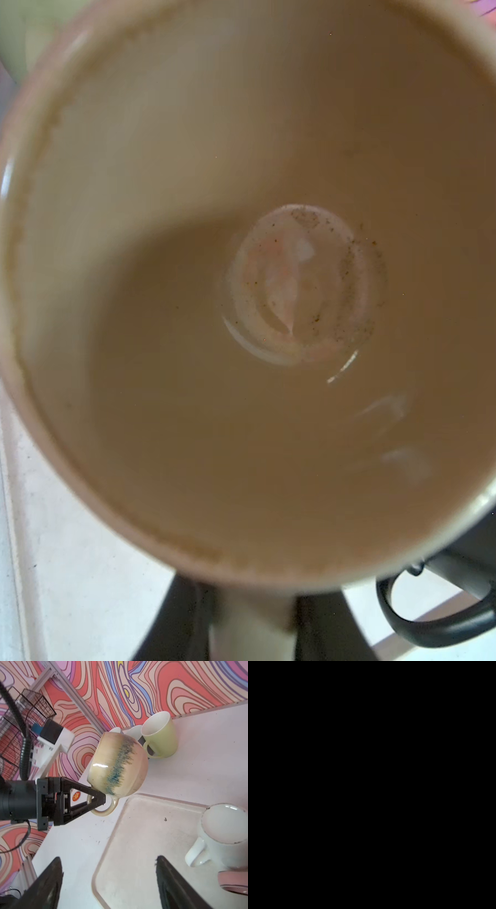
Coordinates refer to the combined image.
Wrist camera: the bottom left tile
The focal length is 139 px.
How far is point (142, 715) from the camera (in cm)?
60.6
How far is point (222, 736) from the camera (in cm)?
34.7
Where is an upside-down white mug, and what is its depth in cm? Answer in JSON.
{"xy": [225, 831], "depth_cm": 17.1}
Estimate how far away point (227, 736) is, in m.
0.340
